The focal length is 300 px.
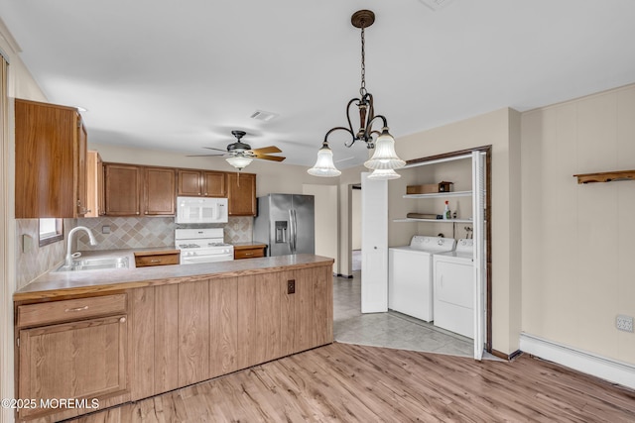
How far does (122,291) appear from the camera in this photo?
2207mm

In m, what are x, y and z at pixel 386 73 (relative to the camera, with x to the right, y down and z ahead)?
(0.53, -1.06, 2.28)

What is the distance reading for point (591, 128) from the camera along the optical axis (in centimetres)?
267

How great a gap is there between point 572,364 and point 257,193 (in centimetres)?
506

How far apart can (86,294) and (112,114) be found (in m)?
2.02

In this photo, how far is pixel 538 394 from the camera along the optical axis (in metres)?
2.35

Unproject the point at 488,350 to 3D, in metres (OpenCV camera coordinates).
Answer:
(1.77, 1.43, 3.07)

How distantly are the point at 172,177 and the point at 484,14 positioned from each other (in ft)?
15.0

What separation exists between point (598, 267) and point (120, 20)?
13.3 feet

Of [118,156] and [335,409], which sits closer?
[335,409]

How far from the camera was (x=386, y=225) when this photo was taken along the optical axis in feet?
13.8

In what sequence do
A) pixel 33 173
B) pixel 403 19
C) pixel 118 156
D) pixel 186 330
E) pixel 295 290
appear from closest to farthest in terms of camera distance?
pixel 403 19 < pixel 33 173 < pixel 186 330 < pixel 295 290 < pixel 118 156

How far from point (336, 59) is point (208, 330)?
2.38 metres

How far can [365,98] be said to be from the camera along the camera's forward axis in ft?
5.74

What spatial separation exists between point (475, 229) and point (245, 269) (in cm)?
226

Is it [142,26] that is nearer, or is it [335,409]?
[142,26]

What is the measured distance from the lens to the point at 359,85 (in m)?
2.50

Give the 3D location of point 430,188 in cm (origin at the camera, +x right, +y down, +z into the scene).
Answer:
(155, -31, 409)

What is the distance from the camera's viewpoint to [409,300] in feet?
13.3

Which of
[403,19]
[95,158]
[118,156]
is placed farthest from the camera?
[118,156]

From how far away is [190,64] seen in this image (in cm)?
217

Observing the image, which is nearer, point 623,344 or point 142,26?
point 142,26

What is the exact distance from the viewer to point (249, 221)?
576 centimetres
